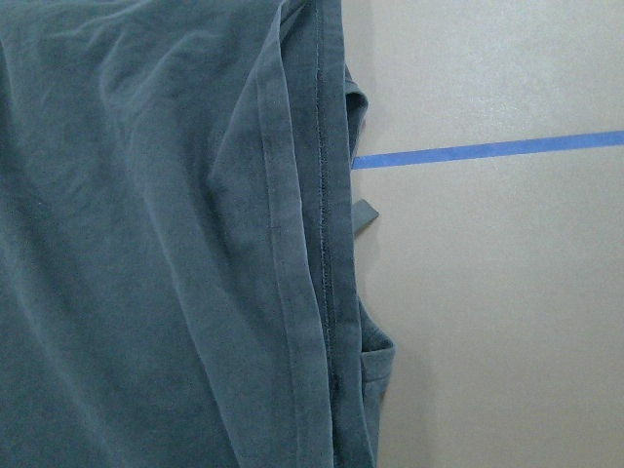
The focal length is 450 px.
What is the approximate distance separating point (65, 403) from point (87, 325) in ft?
0.172

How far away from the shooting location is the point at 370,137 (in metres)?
0.326

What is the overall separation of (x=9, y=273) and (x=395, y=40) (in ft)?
1.132

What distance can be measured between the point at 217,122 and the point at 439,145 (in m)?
0.168

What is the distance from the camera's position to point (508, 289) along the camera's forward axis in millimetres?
273

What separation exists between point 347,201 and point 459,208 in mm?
73

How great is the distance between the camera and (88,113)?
0.386m

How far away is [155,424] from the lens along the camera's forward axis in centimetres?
28.2

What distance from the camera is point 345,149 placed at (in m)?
0.316

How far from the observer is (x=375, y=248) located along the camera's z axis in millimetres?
299

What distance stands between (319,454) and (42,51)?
42.8 cm

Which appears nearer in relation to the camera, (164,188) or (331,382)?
(331,382)

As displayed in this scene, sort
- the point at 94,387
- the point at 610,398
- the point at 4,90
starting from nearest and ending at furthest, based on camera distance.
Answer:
the point at 610,398 < the point at 94,387 < the point at 4,90

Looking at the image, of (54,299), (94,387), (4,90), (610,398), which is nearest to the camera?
(610,398)

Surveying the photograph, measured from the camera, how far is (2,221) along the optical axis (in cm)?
35.7

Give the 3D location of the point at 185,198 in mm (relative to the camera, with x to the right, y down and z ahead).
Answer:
(-89, -24, 315)

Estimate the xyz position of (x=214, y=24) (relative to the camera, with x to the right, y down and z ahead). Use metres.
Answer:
(-0.086, -0.180, 0.390)

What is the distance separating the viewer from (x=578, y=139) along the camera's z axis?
0.957 ft

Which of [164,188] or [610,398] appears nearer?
[610,398]

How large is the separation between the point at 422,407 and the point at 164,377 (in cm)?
16.3

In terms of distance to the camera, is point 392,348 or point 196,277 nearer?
point 392,348

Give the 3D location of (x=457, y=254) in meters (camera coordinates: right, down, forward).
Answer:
(0.091, 0.014, 0.286)

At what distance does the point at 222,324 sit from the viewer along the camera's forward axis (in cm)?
27.9
